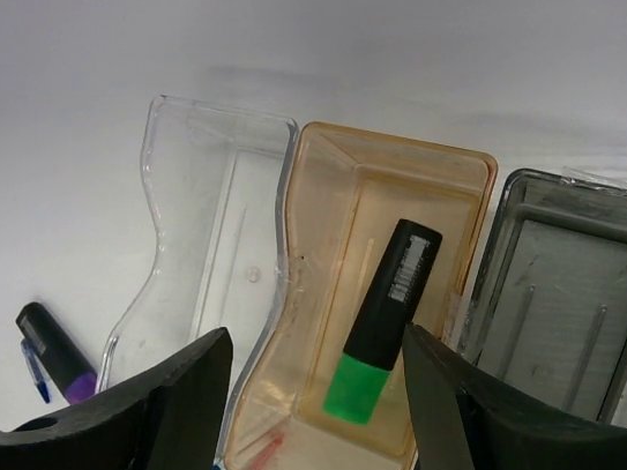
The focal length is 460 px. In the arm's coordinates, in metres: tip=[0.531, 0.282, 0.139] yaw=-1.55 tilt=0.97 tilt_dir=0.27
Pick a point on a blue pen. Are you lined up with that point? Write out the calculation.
Blue pen: at (28, 352)
Where the gripper would land if lowered straight down: (376, 325)
Offset right in the image ≈ -0.274 m
Offset up in the image ≈ -0.022 m
Image right, in the arm's axes = (cos(yaw), sin(yaw)) = (cos(-1.55), sin(-1.55)) = (0.021, -1.000)
Image up, in the arm's axes = (-sin(yaw), cos(yaw)) = (1.000, 0.021)
Move = offset right * image right + offset up * image up = -0.274 * (0.021, -1.000) + (-0.022) * (1.000, 0.021) = (-0.028, 0.274) m
Goal = tip + move = (0.531, 0.282) + (-0.028, 0.274) = (0.503, 0.556) m
Length of the move = sqrt((-0.028)^2 + 0.274^2) = 0.275 m
Lined up (within 0.02 m)? 0.275 >= 0.02, so no
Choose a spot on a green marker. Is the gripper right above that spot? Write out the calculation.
Green marker: at (372, 347)
Where the gripper would land if lowered straight down: (376, 325)
Offset right in the image ≈ -0.002 m
Offset up in the image ≈ -0.010 m
Image right, in the arm's axes = (cos(yaw), sin(yaw)) = (cos(-1.55), sin(-1.55)) = (0.021, -1.000)
Image up, in the arm's axes = (-sin(yaw), cos(yaw)) = (1.000, 0.021)
Move = offset right * image right + offset up * image up = -0.002 * (0.021, -1.000) + (-0.010) * (1.000, 0.021) = (-0.010, 0.002) m
Goal = tip + move = (0.531, 0.282) + (-0.010, 0.002) = (0.521, 0.284) m
Length of the move = sqrt((-0.010)^2 + 0.002^2) = 0.010 m
Lined up (within 0.02 m)? 0.010 < 0.02, so yes
